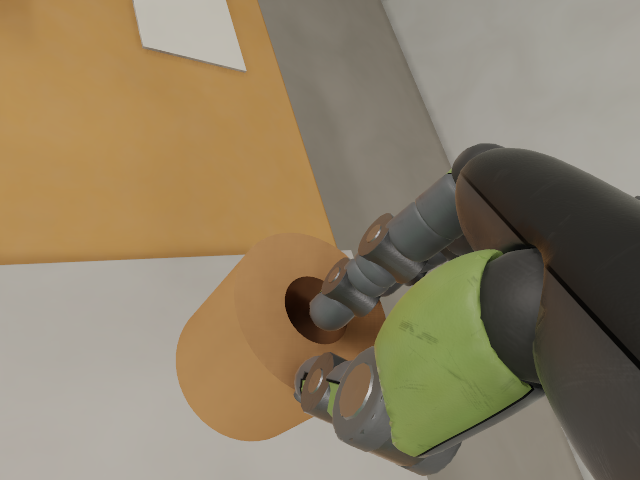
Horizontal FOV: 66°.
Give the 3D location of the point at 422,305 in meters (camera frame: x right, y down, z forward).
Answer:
(0.019, 0.012, 0.094)

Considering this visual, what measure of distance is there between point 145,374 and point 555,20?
2.563m

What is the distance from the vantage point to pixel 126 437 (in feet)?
1.800

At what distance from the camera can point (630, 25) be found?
2.156 metres

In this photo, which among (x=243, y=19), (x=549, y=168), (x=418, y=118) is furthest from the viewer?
(x=418, y=118)

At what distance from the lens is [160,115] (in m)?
0.789

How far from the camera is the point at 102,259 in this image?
634 millimetres

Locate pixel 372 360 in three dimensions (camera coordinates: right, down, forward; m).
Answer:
(0.012, 0.027, 0.113)

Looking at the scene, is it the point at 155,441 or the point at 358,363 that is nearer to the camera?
the point at 358,363

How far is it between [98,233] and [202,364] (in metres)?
0.520

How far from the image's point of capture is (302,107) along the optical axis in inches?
89.15

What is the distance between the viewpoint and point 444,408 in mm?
93

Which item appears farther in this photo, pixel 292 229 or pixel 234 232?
pixel 292 229

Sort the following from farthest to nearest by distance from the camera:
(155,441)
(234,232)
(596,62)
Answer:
(596,62), (234,232), (155,441)

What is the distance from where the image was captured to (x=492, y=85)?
8.712 ft

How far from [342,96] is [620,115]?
1262mm

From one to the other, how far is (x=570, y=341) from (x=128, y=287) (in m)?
0.619

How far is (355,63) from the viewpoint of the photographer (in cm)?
271.4

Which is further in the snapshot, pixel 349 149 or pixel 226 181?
pixel 349 149

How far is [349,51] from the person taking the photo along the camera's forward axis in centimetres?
273.1

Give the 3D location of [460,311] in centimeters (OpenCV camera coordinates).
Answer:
(2.5, 1.3, 8.8)

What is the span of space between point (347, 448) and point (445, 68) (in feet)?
8.580

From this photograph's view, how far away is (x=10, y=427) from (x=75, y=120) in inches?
16.11
